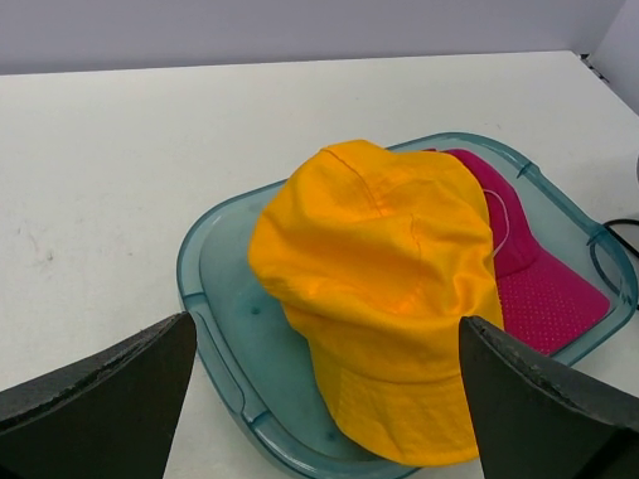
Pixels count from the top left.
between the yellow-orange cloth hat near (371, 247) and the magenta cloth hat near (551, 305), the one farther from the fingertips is the magenta cloth hat.
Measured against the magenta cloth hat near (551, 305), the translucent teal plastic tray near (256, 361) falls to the left in the image.
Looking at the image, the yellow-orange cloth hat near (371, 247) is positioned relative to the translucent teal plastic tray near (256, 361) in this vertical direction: up.
